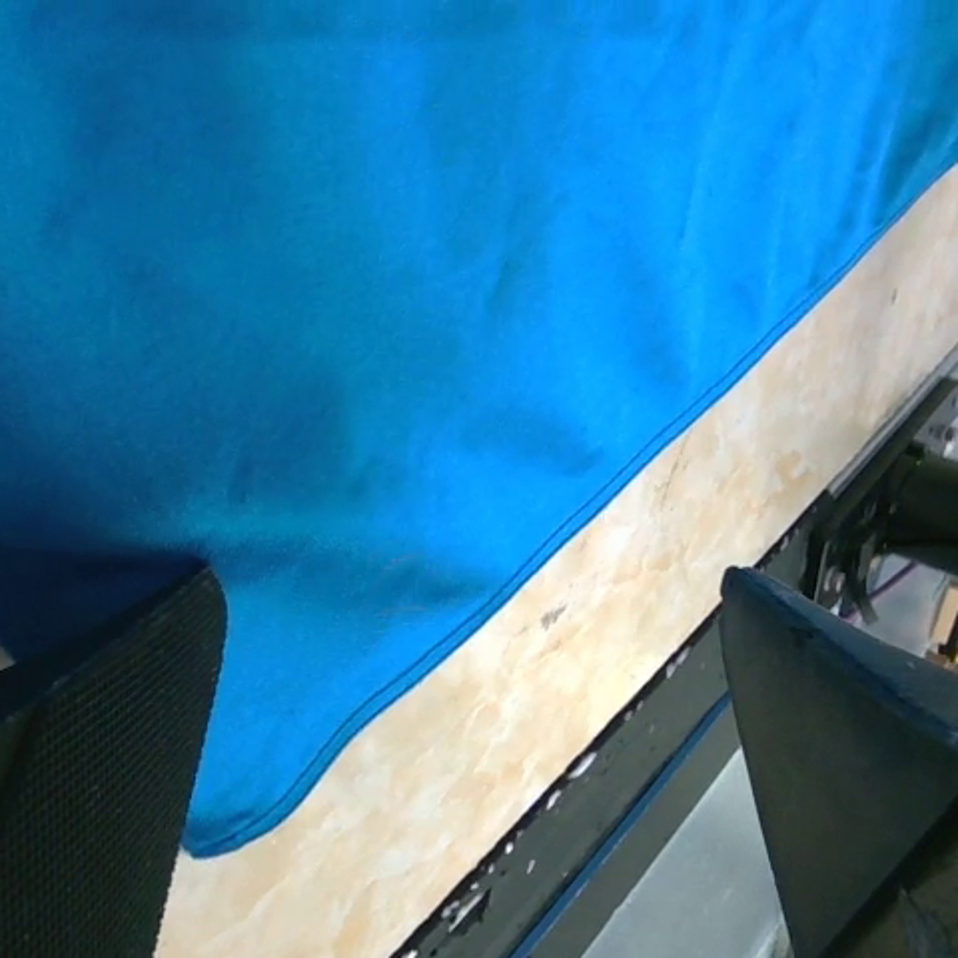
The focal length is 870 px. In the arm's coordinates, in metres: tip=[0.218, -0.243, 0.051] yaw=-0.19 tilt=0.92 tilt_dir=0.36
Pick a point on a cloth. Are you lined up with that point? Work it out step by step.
Cloth: at (262, 288)
Going straight down, the gripper lands at: (339, 526)
Offset right in the picture: about -0.015 m
Offset up in the picture: about 0.050 m
Picture right, in the arm's axes = (cos(yaw), sin(yaw)) = (cos(-0.19), sin(-0.19)) = (0.982, -0.189)
Picture up, in the arm's axes = (-sin(yaw), cos(yaw)) = (0.189, 0.982)
Move = offset right * picture right + offset up * picture up = -0.015 * (0.982, -0.189) + 0.050 * (0.189, 0.982) = (-0.005, 0.052) m
Target = tip + move = (0.218, -0.243) + (-0.005, 0.052) = (0.213, -0.191) m
Distance to move = sqrt((-0.005)^2 + 0.052^2) = 0.052 m
Lined up (within 0.02 m)? 0.052 >= 0.02, so no
